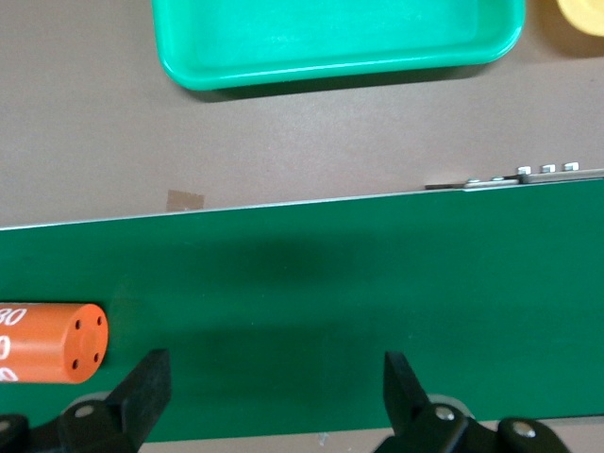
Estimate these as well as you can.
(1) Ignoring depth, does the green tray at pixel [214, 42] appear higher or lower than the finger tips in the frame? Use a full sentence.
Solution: The green tray at pixel [214, 42] is higher in the frame.
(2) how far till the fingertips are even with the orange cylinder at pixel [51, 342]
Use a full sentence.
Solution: Ignoring sideways offset, the orange cylinder at pixel [51, 342] is ahead of the fingertips along the approach axis by 3.1 centimetres.
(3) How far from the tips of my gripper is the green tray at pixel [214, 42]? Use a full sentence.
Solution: The distance from the fingertips to the green tray at pixel [214, 42] is 23.5 centimetres.
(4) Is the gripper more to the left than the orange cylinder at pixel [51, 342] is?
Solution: No
